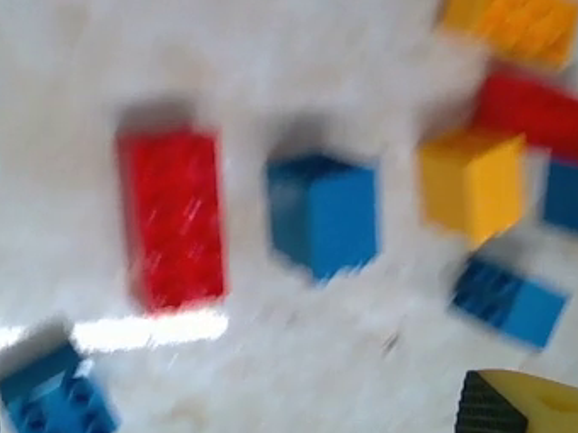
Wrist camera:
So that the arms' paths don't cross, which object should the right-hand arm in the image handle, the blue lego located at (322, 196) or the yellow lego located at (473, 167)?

The yellow lego

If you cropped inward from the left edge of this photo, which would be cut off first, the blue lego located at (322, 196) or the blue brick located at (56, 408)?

The blue brick

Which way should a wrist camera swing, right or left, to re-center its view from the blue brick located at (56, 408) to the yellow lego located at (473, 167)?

Right

